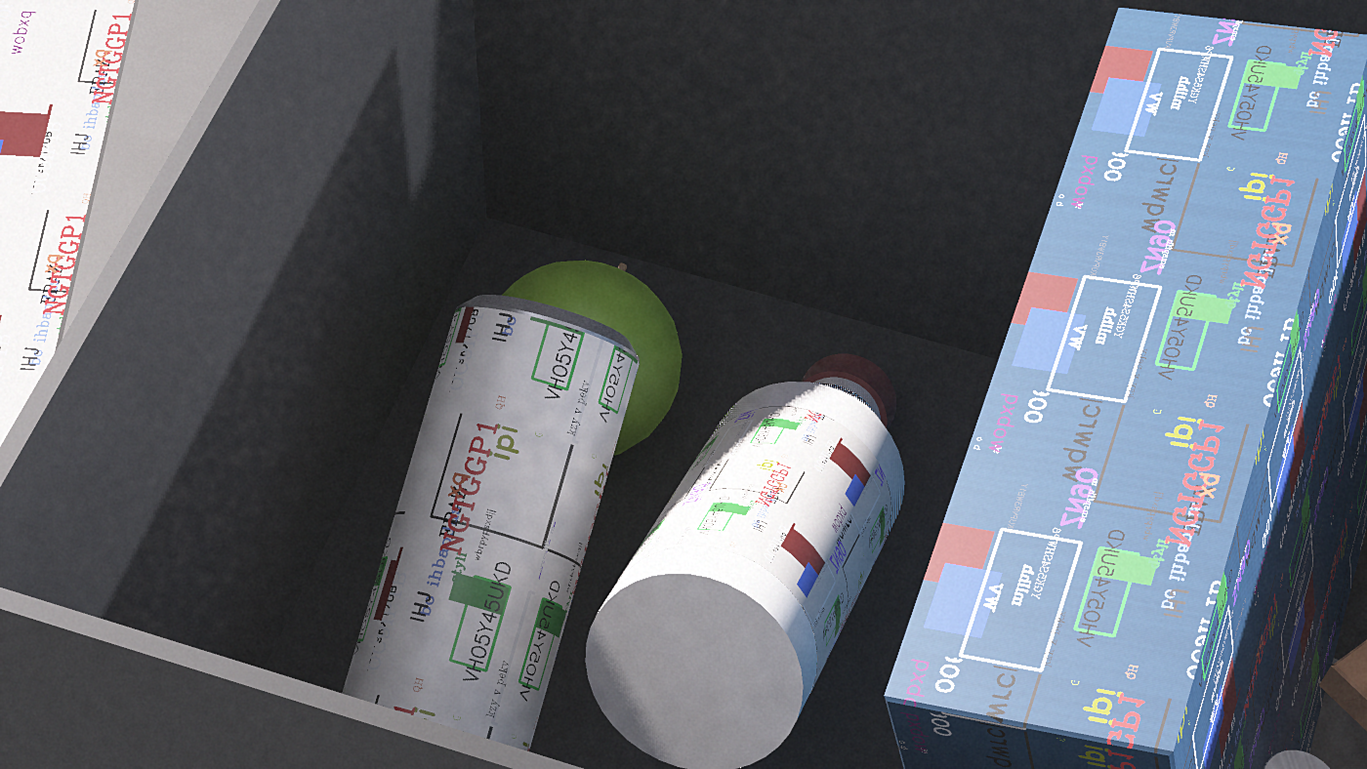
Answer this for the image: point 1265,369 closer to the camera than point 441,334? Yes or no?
yes

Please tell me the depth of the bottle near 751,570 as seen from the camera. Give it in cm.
79.1

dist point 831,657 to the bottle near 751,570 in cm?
12.1

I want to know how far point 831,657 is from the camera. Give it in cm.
90.5

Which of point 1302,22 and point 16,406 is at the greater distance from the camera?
point 16,406

